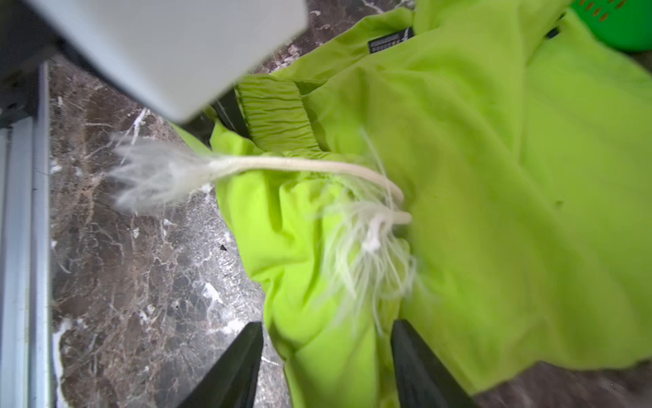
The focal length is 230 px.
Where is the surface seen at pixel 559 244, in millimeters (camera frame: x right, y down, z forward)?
(133, 21, 129)

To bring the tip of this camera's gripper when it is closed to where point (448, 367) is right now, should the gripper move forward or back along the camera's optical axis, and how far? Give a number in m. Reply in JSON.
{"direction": "forward", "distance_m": 0.028}

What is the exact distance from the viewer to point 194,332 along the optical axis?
172 mm

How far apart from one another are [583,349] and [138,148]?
369mm

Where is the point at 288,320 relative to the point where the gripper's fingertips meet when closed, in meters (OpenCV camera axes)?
(-0.016, -0.003, 0.005)

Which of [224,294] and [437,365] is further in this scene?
[224,294]

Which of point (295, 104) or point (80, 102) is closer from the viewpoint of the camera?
point (295, 104)

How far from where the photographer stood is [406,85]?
0.561ft

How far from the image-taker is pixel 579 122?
159 millimetres

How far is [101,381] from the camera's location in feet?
0.555

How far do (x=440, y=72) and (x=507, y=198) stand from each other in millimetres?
97

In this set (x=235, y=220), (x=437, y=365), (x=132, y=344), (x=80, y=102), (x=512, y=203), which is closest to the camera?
(x=437, y=365)

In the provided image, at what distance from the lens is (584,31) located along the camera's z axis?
7.04 inches

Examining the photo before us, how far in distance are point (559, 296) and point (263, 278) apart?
6.38 inches

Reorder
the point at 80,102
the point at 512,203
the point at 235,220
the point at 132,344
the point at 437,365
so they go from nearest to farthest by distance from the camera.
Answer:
the point at 437,365
the point at 235,220
the point at 512,203
the point at 132,344
the point at 80,102

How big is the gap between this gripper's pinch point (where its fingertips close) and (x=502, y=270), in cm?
10.8

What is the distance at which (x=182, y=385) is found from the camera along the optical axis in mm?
162

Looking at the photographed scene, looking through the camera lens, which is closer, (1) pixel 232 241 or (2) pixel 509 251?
(2) pixel 509 251

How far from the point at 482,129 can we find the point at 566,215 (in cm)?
7.1

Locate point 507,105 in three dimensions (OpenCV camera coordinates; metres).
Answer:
(0.121, -0.061, 0.150)

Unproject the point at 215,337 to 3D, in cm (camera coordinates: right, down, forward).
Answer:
(-8.0, 9.1, 16.9)

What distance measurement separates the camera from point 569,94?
16.7cm

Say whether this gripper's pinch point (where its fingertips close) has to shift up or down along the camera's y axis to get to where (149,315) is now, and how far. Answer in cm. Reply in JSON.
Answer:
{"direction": "down", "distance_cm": 3.1}

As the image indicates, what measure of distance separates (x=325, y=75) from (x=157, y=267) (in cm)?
21.2

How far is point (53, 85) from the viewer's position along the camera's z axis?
0.277 m

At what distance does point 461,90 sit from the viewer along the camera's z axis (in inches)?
6.37

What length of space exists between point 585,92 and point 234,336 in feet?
1.002
